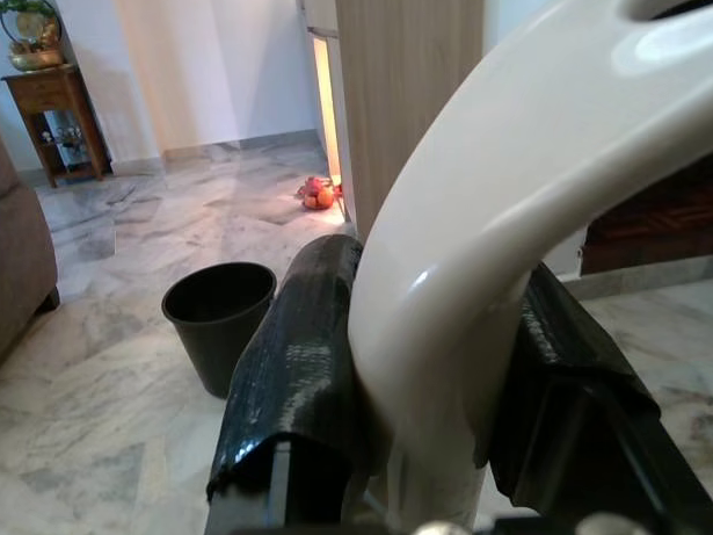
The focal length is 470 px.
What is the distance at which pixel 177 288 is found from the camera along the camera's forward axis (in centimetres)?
114.8

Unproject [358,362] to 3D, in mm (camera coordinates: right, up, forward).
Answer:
(0, -12, 61)

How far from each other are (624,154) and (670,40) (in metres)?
0.01

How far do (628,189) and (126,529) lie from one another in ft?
3.62

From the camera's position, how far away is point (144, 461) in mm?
1037

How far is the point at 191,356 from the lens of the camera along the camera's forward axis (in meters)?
1.10

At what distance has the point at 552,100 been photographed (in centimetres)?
6.8

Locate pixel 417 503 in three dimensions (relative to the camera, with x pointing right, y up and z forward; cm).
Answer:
(0.9, -3.5, 7.1)

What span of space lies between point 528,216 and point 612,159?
0.01 m

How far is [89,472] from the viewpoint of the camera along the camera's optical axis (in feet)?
3.37

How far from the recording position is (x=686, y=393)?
102.4 cm

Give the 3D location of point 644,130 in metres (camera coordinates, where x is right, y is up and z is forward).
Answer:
(0.035, 0.017, 0.057)

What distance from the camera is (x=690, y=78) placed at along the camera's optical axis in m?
0.06

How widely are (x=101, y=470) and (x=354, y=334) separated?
1.20m

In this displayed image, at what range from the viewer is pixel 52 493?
995mm

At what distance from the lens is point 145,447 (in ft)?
3.50
